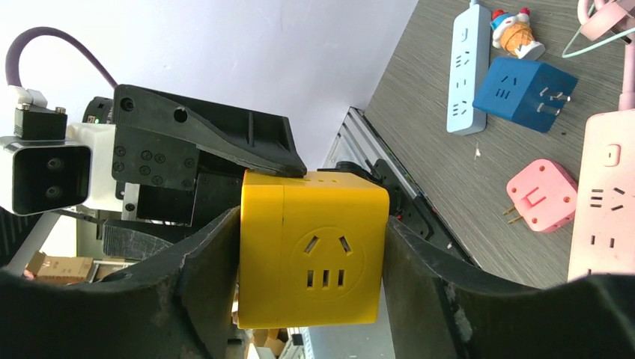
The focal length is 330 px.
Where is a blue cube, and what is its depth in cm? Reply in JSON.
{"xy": [526, 90], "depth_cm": 31.0}
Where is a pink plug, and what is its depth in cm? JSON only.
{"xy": [543, 187], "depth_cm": 32.2}
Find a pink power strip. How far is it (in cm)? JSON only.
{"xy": [603, 242], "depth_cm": 26.0}
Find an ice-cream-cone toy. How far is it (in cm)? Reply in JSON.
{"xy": [512, 37], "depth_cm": 36.7}
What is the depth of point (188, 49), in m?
0.623
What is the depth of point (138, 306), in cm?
6.1
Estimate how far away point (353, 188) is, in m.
0.129
